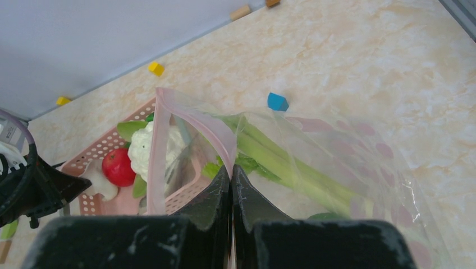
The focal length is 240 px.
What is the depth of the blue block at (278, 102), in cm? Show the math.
Physical span ~ 3.8 cm
Opposite edges: (268, 99), (288, 106)
Span in pixels = sqrt((288 - 268)**2 + (106 - 99)**2) = 21 px
Depth = focal length * physical span / span in pixels = 240 * 3.8 / 21 = 43.4 cm
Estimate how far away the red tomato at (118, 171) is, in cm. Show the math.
Physical span ~ 7.3 cm
Opposite edges: (112, 151), (123, 186)
Span in pixels = sqrt((123 - 112)**2 + (186 - 151)**2) = 37 px
Depth = focal length * physical span / span in pixels = 240 * 7.3 / 37 = 47.4 cm
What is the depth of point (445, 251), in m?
0.289
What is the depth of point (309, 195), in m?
0.368
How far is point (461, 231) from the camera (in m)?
0.291
